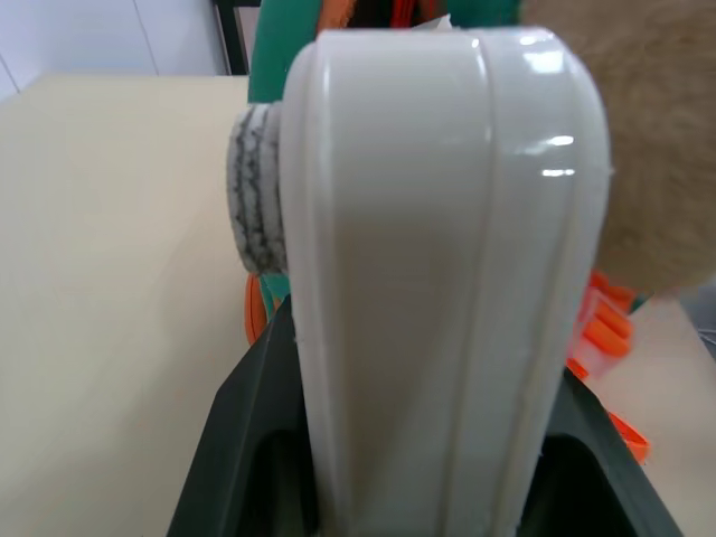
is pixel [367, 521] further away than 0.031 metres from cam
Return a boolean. true
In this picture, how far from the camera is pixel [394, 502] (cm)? Somewhere near 5.9 centimetres.
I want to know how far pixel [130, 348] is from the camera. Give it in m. It's 0.306 metres away.
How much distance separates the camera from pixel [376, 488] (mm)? 58 millimetres from the camera.
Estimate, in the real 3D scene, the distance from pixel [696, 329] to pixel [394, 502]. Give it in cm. Just about 34.7 centimetres.
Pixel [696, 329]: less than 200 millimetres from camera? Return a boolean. false
